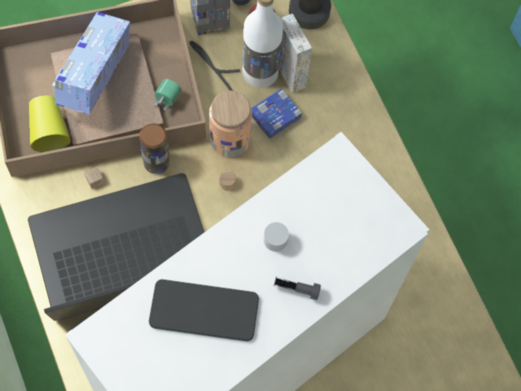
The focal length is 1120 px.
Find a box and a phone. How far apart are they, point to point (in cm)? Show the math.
Box: pixel (92, 63), depth ~ 219.7 cm
Phone: pixel (203, 309), depth ~ 165.1 cm
Gap in the image plane ~ 49.4 cm
Depth gap = 219.7 - 165.1 = 54.6 cm
Distance = sqrt(gap in the image plane**2 + depth gap**2) = sqrt(49.4**2 + 54.6**2) = 73.6 cm
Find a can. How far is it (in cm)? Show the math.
Location: (155, 148)
Edges: (142, 150), (168, 146)
Size in the image = sqrt((168 - 142)**2 + (150 - 146)**2) = 26 px
Real size ~ 5.0 cm
Depth = focal length * real size / size in the image = 1120 * 5.0 / 26 = 215.4 cm
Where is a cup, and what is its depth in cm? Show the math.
Location: (46, 125)
Edges: (48, 96), (50, 149)
Size in the image = sqrt((50 - 48)**2 + (149 - 96)**2) = 53 px
Real size ~ 11.0 cm
Depth = focal length * real size / size in the image = 1120 * 11.0 / 53 = 232.5 cm
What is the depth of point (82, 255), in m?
2.18
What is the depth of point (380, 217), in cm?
172.4
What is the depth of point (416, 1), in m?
3.19
